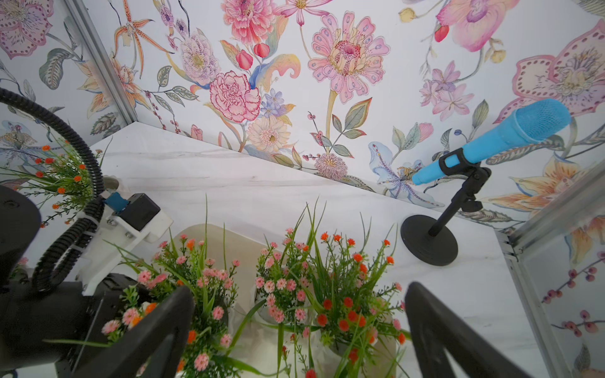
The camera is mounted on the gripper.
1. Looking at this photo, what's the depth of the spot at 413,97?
Approximately 41.2 centimeters.
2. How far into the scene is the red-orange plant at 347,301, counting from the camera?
About 22.1 centimeters from the camera.
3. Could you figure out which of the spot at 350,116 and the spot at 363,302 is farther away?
Probably the spot at 350,116.
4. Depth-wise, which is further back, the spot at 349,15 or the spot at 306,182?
The spot at 306,182, by depth.
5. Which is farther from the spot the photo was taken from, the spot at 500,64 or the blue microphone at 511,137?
The spot at 500,64 lies farther out.
